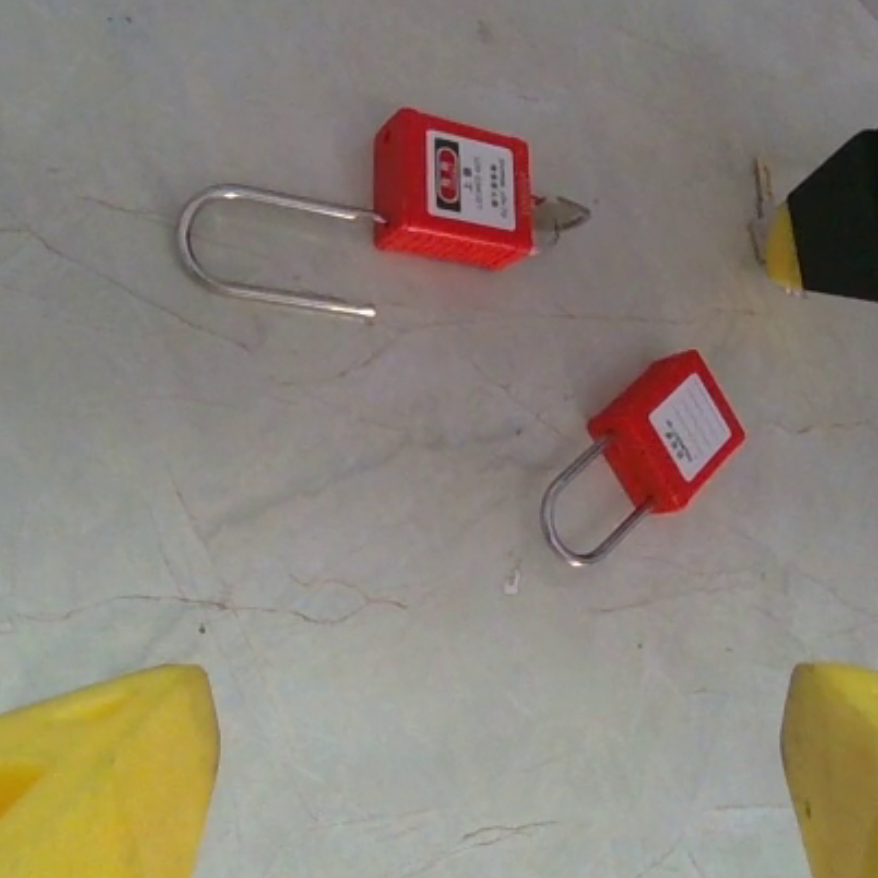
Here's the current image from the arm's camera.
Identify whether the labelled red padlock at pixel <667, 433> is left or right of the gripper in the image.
Right.
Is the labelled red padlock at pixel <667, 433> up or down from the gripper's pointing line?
Down.
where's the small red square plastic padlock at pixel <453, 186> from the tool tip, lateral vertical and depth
12 mm to the left, then 14 mm up, then 186 mm forward.
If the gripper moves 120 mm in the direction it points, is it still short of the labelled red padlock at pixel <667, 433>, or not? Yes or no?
Yes.
